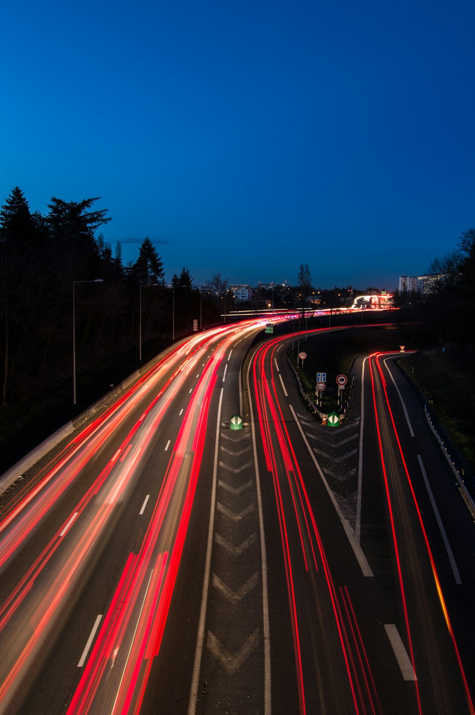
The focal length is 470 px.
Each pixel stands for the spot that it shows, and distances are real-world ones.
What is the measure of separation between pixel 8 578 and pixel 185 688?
20.3 feet

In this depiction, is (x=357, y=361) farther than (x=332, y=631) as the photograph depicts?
Yes

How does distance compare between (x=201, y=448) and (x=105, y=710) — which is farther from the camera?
(x=201, y=448)

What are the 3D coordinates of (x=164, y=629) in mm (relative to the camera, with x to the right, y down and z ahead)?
(-1640, 6118, 10594)

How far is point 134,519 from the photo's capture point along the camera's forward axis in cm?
1628

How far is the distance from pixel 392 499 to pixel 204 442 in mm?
10419

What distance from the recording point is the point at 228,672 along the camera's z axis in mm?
9328

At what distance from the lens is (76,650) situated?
32.2 ft

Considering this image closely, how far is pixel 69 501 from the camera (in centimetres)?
1775

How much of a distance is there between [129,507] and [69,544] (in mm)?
3102

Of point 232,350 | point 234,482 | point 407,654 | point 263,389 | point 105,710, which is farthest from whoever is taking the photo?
point 232,350

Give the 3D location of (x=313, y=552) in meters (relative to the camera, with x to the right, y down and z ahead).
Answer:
(2.29, 5.87, 14.17)

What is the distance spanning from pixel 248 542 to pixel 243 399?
20813 mm

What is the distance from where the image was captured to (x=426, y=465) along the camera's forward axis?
2248 centimetres

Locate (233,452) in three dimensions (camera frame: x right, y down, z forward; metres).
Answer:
(-0.20, 4.80, 23.83)

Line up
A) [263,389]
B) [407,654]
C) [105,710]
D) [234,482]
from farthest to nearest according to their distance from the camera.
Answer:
[263,389]
[234,482]
[407,654]
[105,710]

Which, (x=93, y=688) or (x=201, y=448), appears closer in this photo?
(x=93, y=688)

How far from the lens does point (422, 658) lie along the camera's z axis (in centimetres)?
980

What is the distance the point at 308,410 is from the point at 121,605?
23.3 meters

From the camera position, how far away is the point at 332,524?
16141 millimetres

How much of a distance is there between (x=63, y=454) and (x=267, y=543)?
13.0 metres

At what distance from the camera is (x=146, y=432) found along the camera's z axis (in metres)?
27.0

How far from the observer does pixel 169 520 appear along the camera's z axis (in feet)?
53.4
